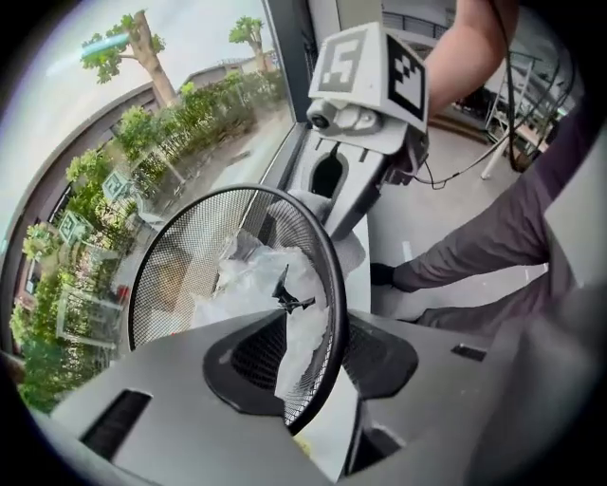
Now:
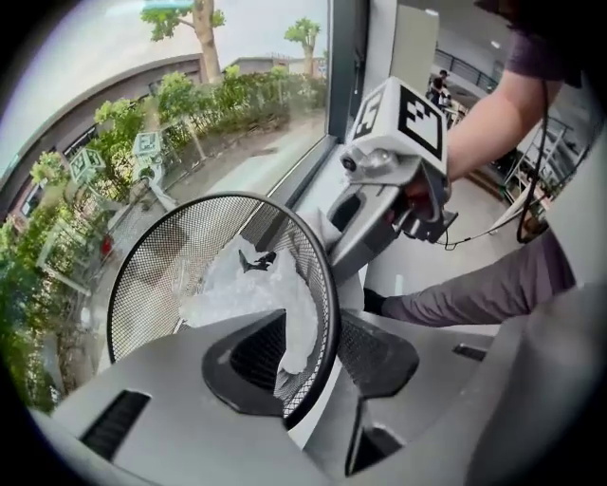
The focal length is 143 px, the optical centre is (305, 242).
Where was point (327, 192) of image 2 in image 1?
hidden
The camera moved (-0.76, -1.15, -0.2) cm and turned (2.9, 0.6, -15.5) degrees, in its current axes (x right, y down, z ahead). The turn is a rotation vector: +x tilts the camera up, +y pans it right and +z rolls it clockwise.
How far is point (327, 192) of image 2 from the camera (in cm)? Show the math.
Match in image 1: hidden, so can't triangulate
Depth ~ 53.6 cm
